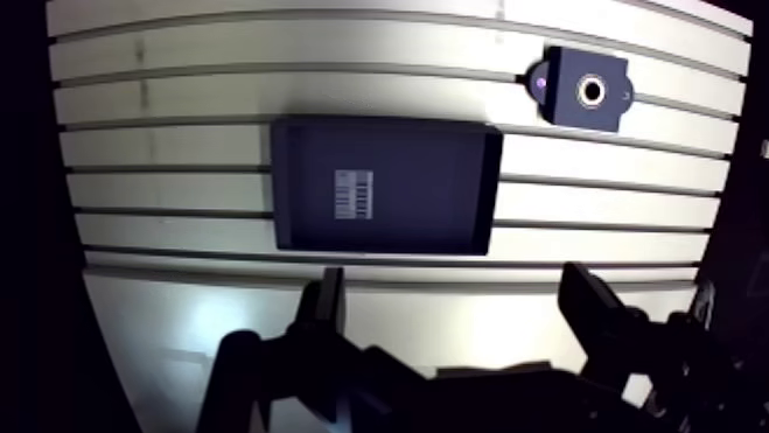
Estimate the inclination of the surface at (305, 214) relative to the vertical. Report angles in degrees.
90
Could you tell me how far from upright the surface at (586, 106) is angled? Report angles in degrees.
87
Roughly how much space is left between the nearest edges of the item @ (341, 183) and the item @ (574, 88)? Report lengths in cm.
4.7
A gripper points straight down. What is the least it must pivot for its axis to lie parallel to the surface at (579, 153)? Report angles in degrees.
90
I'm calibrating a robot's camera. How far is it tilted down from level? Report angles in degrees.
67
